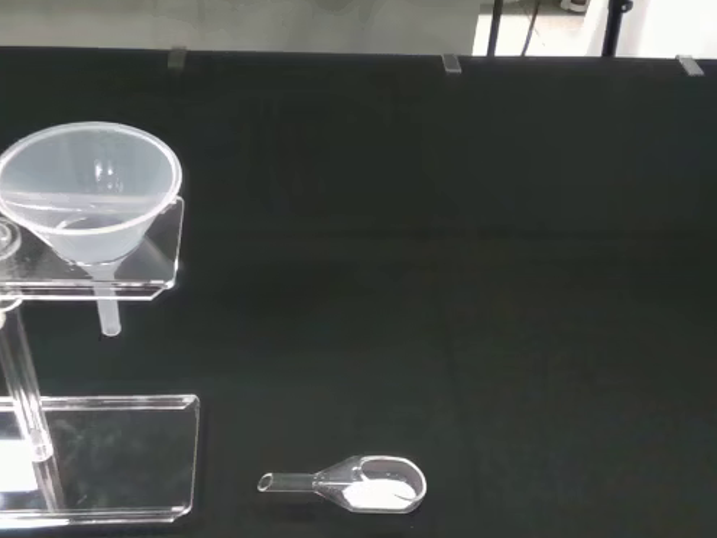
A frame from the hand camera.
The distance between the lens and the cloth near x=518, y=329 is 27.6 inches.
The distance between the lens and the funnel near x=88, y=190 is 18.4 inches.
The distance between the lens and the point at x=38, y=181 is 17.8 inches.
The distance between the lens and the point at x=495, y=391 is 25.5 inches.
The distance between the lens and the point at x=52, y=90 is 36.0 inches.
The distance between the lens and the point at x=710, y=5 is 49.9 inches.
